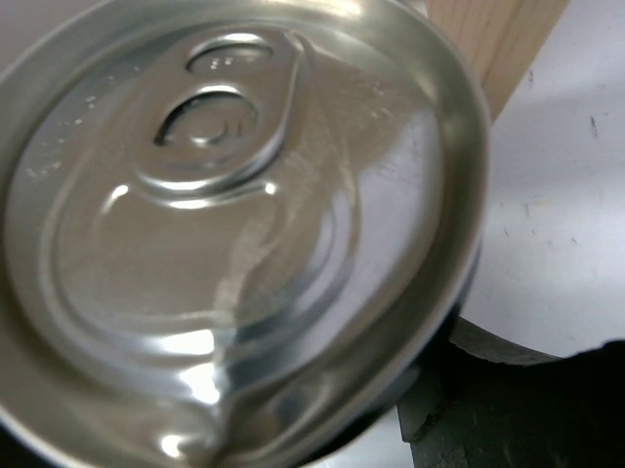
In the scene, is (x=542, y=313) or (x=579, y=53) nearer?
(x=542, y=313)

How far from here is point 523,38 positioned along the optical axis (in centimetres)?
12.7

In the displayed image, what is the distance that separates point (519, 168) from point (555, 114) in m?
0.033

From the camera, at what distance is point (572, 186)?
6.87 inches

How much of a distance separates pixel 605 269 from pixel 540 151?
60mm

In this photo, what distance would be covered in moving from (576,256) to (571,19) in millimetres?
122

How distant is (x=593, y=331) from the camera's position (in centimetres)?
16.0

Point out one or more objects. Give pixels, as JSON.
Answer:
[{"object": "silver-lidded aluminium can", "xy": [234, 224]}]

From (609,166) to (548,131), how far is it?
31 millimetres

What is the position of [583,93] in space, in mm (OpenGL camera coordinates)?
(128, 68, -184)

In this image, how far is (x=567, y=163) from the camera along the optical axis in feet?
0.582

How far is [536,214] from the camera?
0.174m

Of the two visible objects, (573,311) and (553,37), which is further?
(553,37)

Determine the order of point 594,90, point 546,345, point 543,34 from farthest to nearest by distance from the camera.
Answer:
point 594,90
point 546,345
point 543,34

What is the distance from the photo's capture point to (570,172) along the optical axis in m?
0.176

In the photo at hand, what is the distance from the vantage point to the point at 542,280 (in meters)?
0.168

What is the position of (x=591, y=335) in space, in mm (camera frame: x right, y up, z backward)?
(114, -44, -160)

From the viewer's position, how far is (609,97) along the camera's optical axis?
7.17 inches
